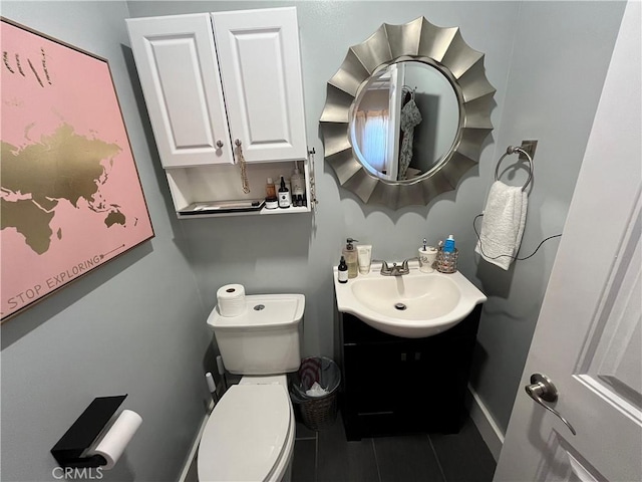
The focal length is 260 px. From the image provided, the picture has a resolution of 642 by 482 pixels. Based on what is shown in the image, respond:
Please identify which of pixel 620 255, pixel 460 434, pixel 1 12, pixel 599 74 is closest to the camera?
pixel 620 255

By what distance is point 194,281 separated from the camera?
148cm

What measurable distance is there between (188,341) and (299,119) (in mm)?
1227

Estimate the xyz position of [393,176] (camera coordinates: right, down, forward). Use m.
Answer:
(0.37, -0.33, 1.33)

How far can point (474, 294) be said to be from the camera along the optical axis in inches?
46.1

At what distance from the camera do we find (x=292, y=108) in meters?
1.04

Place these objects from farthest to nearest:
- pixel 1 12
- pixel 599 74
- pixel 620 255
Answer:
pixel 599 74 > pixel 1 12 > pixel 620 255

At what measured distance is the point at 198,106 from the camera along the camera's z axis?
40.6 inches

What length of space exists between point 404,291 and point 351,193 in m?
0.58

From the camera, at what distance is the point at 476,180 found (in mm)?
1342

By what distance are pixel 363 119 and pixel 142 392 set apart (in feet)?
4.86

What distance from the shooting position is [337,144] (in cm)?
124

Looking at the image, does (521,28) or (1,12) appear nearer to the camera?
(1,12)

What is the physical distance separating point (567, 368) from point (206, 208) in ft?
4.40

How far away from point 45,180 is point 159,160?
58cm

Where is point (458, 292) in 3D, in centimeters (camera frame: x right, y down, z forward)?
(64, 24, 122)

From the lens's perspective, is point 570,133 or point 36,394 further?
point 570,133

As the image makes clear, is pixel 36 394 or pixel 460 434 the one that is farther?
pixel 460 434

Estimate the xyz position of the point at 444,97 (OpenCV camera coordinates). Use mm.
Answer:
(575, -663, 1226)

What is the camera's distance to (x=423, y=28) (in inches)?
43.3

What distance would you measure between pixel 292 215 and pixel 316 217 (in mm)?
126

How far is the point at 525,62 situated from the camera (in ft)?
3.55

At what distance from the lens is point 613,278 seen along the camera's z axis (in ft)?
1.60
